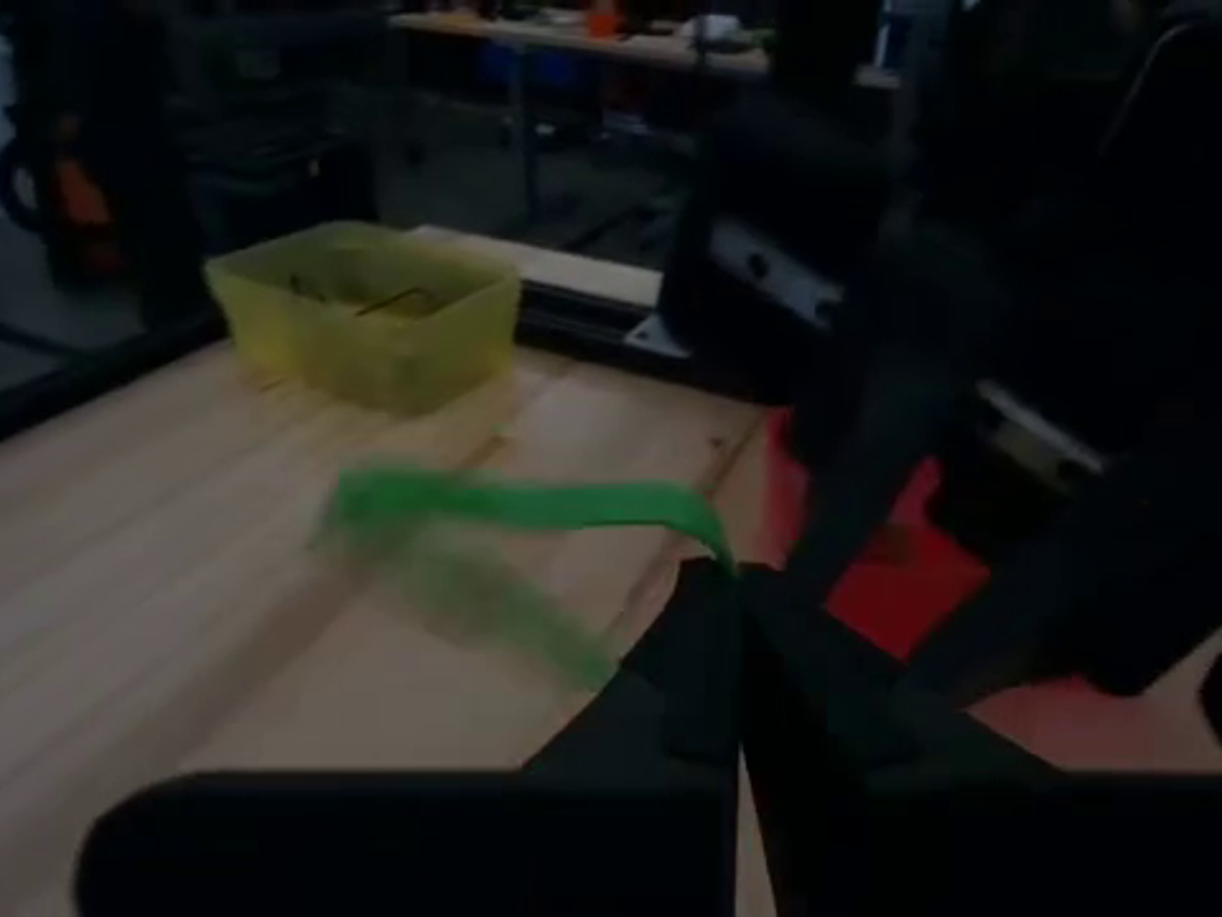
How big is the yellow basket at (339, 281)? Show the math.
Actual size ≈ 20.7 cm
Opposite edges: (206, 268), (510, 354)
Size in pixels = √((510 − 206)² + (354 − 268)²) = 316 px
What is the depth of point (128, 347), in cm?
55.0
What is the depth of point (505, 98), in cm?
352.6
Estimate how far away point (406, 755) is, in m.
0.316
